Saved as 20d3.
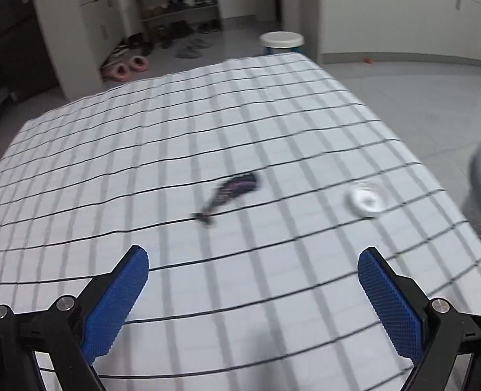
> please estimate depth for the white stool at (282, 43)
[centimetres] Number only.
129.8
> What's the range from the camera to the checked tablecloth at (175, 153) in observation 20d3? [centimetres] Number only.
32.0
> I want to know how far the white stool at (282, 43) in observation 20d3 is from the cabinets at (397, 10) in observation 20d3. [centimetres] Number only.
85.1
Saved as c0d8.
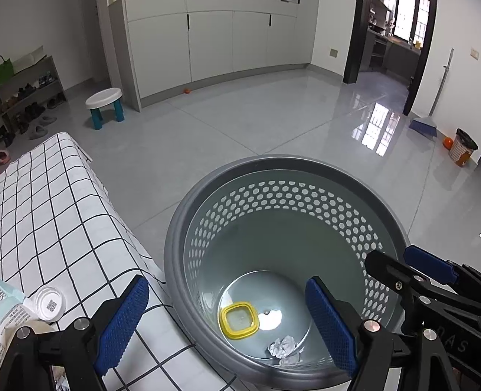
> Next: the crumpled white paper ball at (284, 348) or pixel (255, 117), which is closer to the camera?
crumpled white paper ball at (284, 348)
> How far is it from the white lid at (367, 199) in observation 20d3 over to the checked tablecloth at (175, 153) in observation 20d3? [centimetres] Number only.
22.6
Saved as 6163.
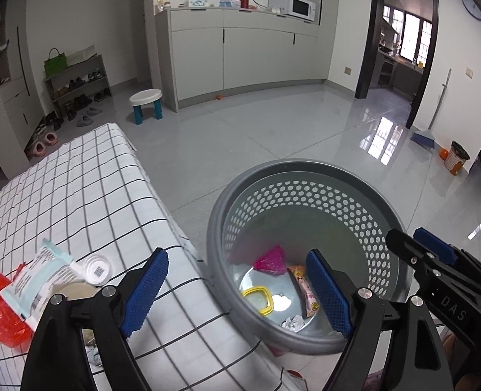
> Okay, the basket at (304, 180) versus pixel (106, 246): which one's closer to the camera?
pixel (106, 246)
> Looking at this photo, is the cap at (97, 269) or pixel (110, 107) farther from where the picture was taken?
pixel (110, 107)
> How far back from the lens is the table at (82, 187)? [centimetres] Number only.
27.6
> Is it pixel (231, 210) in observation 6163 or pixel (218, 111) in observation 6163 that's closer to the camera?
pixel (231, 210) in observation 6163
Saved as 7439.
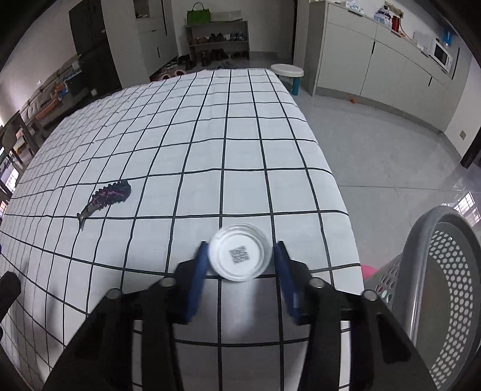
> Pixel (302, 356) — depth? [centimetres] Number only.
8.3
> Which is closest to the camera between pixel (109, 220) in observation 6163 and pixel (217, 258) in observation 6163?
pixel (217, 258) in observation 6163
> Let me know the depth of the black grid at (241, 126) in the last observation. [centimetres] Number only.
20.5
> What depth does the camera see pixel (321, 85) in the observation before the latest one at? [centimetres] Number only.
223.6
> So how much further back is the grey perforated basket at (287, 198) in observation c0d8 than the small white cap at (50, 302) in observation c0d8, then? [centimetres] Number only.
17.4
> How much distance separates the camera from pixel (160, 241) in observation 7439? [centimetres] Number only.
13.1
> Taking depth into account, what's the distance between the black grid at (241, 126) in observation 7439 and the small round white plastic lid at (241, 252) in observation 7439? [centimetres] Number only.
15.0
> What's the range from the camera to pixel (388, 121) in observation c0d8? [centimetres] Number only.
158.6
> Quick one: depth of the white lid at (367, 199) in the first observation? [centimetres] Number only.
24.0
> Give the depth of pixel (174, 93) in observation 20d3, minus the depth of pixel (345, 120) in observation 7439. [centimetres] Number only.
-58.6
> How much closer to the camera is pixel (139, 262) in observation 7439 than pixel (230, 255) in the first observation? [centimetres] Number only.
10.1
